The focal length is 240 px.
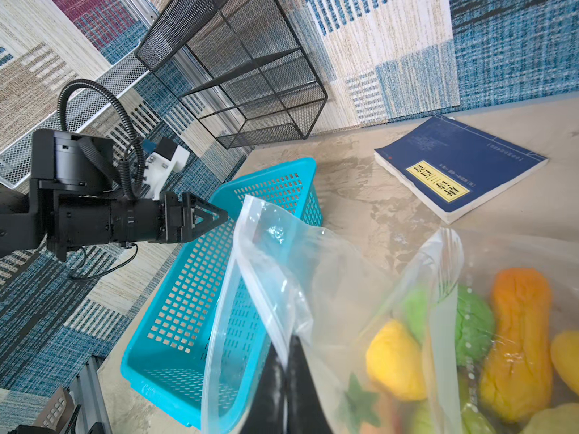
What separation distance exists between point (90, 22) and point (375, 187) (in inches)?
29.41

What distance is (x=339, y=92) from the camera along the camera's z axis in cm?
55.3

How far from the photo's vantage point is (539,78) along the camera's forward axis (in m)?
0.369

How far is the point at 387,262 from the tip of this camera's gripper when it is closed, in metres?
0.280

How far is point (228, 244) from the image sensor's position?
52.9cm

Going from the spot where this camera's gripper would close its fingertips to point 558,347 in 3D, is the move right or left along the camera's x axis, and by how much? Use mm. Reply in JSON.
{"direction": "right", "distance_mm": 191}

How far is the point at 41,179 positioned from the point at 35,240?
2.38 inches

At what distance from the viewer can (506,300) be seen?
0.666ft

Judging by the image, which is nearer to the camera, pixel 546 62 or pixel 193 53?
pixel 546 62

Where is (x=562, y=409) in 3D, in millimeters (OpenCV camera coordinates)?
(174, 115, 160)

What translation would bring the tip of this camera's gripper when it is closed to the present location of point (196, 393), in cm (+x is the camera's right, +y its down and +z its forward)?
(-11.1, 15.2, 20.3)

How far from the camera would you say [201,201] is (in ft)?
1.181

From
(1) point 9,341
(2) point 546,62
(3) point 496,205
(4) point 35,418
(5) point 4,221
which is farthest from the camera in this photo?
(4) point 35,418

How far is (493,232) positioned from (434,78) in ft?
0.980

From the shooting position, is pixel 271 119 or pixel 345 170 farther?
pixel 271 119

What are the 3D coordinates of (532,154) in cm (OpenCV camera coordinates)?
(30.3, -7.3, 30.8)

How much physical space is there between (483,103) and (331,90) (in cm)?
28.8

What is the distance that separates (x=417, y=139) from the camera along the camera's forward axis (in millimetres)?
426

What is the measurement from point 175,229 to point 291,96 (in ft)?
1.443

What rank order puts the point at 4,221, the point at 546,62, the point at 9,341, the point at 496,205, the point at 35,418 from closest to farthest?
1. the point at 4,221
2. the point at 496,205
3. the point at 546,62
4. the point at 9,341
5. the point at 35,418

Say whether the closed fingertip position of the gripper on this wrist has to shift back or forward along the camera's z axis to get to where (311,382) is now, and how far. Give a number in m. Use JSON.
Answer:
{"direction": "back", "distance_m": 0.023}

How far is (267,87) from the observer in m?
0.633

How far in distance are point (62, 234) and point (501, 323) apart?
43.0 cm

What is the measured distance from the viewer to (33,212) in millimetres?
252

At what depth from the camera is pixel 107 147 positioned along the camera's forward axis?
0.920ft

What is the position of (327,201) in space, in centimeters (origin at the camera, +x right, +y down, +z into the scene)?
(7.3, -2.8, 47.6)
